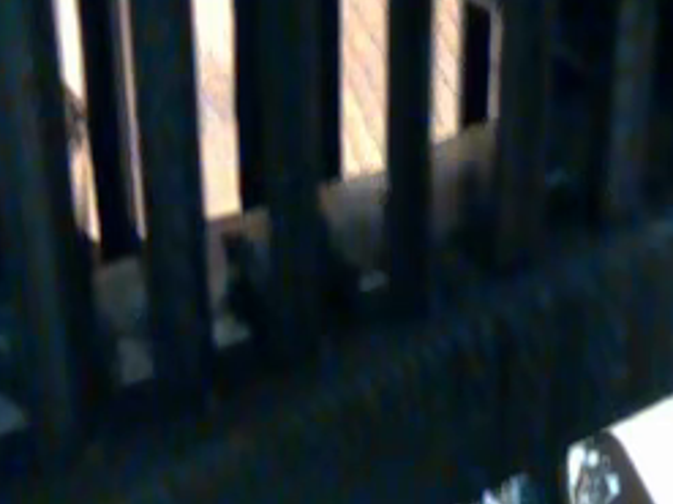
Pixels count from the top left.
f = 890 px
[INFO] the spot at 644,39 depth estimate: 1.3 inches.
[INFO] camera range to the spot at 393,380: 1.4 inches.
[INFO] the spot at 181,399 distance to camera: 1.4 inches.
